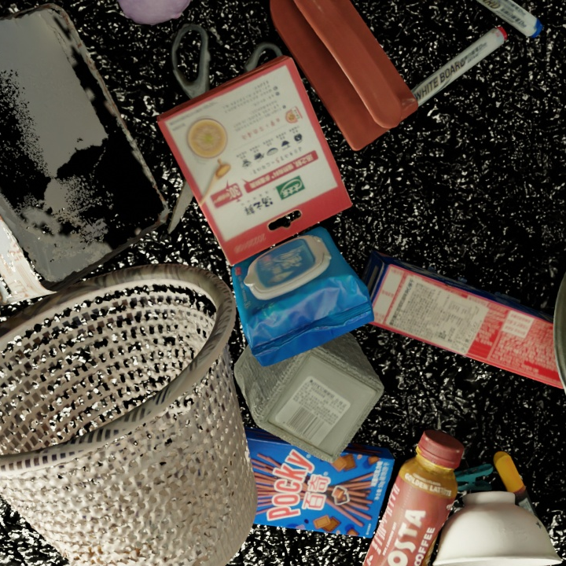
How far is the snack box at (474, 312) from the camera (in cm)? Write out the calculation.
Opposite edges: (364, 281), (554, 348)
Actual span ~ 17.9 cm
Span in the image = sqrt((554 - 364)**2 + (348 - 281)**2) = 201 px
Focal length ~ 720 px
Depth = focal length * actual span / span in the image = 720 * 17.9 / 201 = 64.1 cm
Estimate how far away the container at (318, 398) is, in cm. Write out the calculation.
Opposite edges: (237, 384), (383, 385)
Actual span ~ 12.1 cm
Span in the image = sqrt((383 - 237)**2 + (385 - 384)**2) = 146 px
Depth = focal length * actual span / span in the image = 720 * 12.1 / 146 = 59.7 cm
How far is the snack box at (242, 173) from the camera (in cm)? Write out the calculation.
Opposite edges: (221, 85), (295, 235)
Actual span ~ 13.3 cm
Span in the image = sqrt((295 - 221)**2 + (235 - 85)**2) = 167 px
Depth = focal length * actual span / span in the image = 720 * 13.3 / 167 = 57.3 cm
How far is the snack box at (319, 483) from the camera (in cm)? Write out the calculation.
Opposite edges: (247, 445), (393, 467)
Actual span ~ 13.7 cm
Span in the image = sqrt((393 - 247)**2 + (467 - 445)**2) = 148 px
Depth = focal length * actual span / span in the image = 720 * 13.7 / 148 = 66.6 cm
